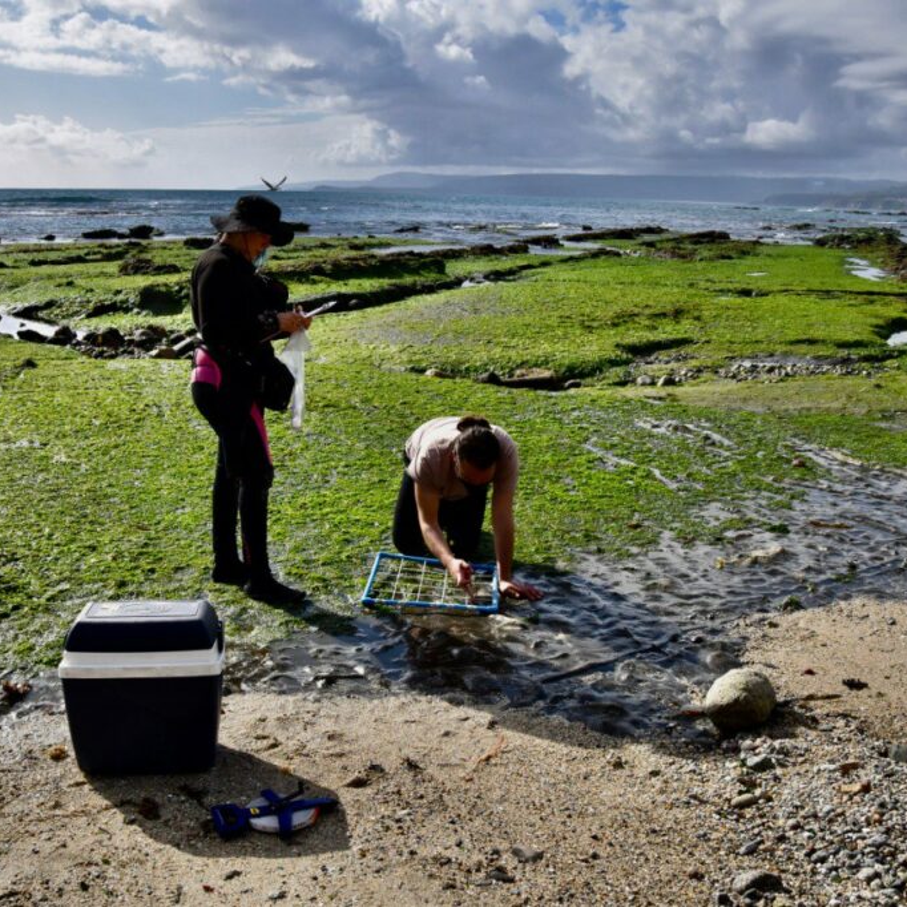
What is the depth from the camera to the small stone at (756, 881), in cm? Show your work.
Opposite edges: (731, 883), (781, 879)
Actual span parallel to the image plane ≈ 20.3 cm
Apparent span = √((781 − 731)² + (883 − 879)²) = 50 px
Focal length ≈ 910 px
Distance = focal length × actual span ÷ apparent span = 910 × 20.3 ÷ 50 = 369.5 cm
